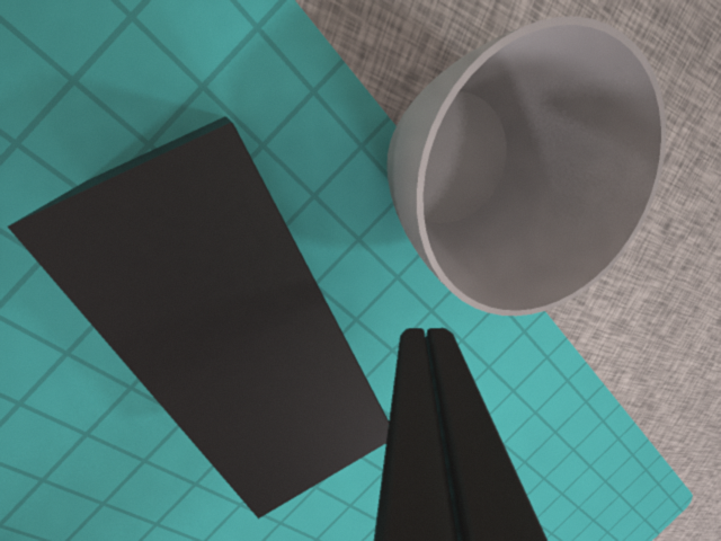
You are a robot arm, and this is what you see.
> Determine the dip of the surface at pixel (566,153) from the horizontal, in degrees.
75
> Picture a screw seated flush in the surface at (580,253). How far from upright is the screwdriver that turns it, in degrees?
82
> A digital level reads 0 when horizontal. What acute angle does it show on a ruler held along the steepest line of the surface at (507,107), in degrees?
70
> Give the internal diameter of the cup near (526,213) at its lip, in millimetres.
86
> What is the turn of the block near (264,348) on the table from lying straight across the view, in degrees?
67
